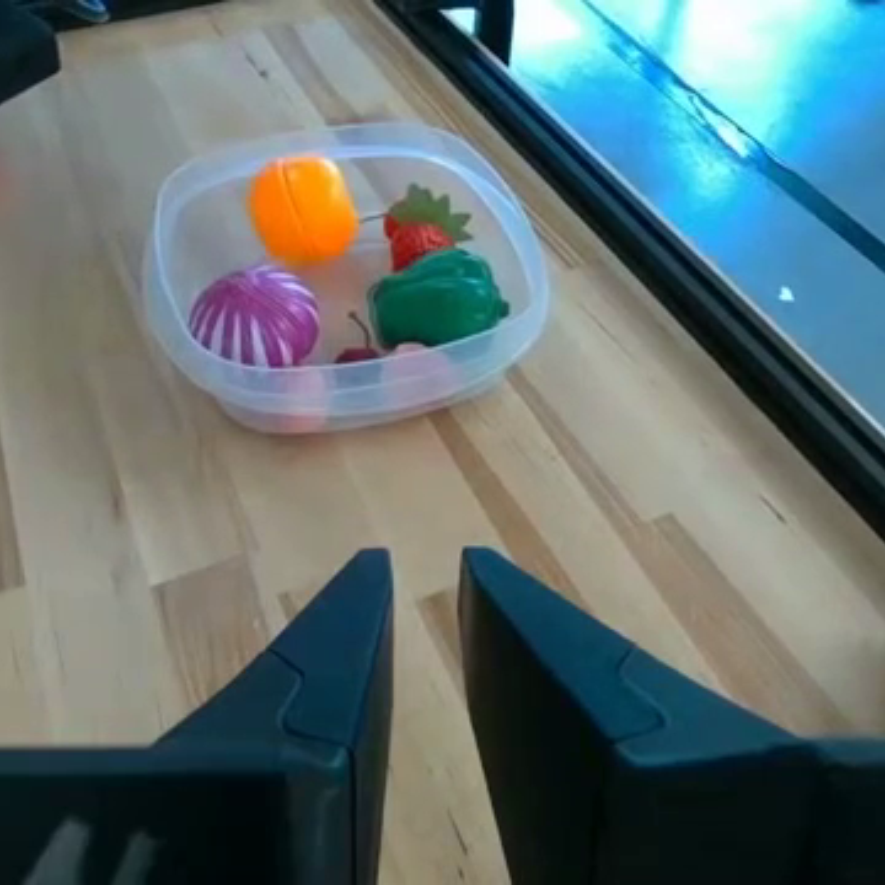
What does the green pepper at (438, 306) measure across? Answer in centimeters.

5.6cm

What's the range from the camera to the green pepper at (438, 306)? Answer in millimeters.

344mm

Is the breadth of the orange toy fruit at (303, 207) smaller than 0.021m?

nope

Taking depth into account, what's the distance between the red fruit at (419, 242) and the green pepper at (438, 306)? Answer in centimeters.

4.8cm

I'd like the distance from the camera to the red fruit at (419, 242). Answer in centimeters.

37.6cm

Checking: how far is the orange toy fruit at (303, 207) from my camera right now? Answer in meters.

0.375m

